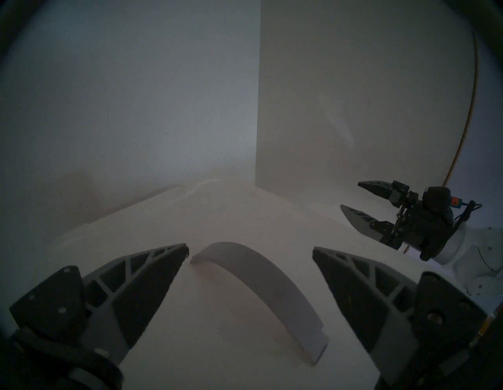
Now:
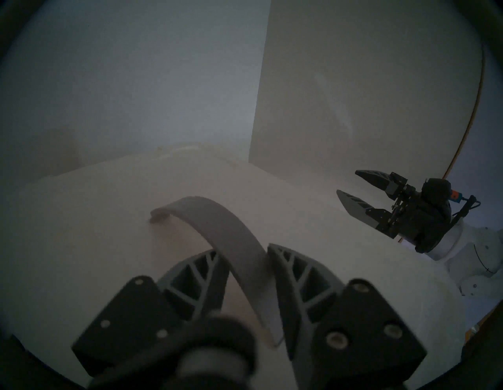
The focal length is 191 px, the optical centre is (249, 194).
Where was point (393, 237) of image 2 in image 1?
[397, 247]
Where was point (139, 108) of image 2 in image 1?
[148, 146]
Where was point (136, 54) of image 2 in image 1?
[139, 98]
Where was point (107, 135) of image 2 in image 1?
[121, 175]
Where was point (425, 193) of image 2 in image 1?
[426, 203]
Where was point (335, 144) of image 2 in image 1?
[336, 157]
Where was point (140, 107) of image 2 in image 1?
[149, 145]
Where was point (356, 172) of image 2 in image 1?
[359, 184]
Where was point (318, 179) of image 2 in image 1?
[324, 192]
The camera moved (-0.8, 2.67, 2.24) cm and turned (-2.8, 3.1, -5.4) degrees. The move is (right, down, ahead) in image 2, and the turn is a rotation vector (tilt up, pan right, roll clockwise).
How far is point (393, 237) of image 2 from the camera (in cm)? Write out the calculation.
In image 1: (397, 247)
Lens distortion: too large to triangulate
Depth by eye ≈ 25.4 cm
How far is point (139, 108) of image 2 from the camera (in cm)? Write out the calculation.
In image 1: (148, 146)
Lens distortion: too large to triangulate
Depth by eye ≈ 33.0 cm
